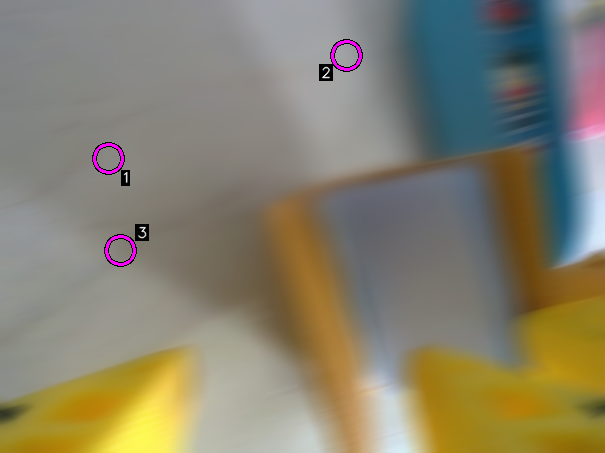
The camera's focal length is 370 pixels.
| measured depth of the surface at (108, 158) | 11cm |
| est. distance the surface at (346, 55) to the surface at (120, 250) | 14cm |
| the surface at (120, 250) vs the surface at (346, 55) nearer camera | the surface at (120, 250) |
